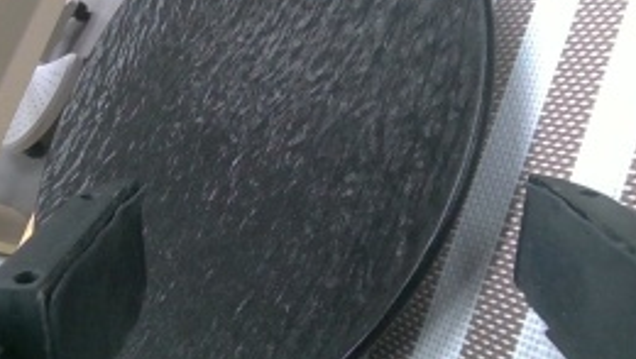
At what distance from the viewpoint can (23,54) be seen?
1158 millimetres

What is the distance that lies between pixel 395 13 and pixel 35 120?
5.564 feet

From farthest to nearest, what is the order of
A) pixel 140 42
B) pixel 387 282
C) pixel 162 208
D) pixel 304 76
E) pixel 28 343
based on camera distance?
pixel 140 42, pixel 162 208, pixel 304 76, pixel 387 282, pixel 28 343

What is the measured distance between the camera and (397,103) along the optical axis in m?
0.15

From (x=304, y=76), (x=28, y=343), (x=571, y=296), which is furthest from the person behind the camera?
(x=304, y=76)

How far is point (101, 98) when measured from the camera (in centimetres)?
24.2

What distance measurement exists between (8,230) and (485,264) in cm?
150.0

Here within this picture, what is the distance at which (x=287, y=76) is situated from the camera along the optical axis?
0.609 ft

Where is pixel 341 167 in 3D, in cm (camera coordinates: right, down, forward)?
(0.6, -0.4, 15.7)

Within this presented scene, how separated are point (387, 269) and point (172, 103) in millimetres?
133

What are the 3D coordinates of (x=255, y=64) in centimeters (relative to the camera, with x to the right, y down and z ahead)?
(-2.4, -4.3, 19.8)

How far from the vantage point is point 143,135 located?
224 mm

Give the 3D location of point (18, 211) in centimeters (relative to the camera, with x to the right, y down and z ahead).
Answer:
(-98.0, 10.4, 165.9)

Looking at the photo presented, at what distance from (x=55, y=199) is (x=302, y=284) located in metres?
0.14

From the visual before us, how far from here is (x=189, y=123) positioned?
8.27 inches

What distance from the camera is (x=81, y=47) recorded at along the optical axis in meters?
1.73

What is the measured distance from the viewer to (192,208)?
0.19 meters

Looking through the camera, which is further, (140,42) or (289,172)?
(140,42)

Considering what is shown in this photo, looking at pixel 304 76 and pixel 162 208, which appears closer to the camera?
pixel 304 76

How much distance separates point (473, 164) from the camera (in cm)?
12.2

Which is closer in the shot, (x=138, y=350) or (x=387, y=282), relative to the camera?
(x=387, y=282)

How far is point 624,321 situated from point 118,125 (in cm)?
21.1

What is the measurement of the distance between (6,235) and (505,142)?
1.42 metres
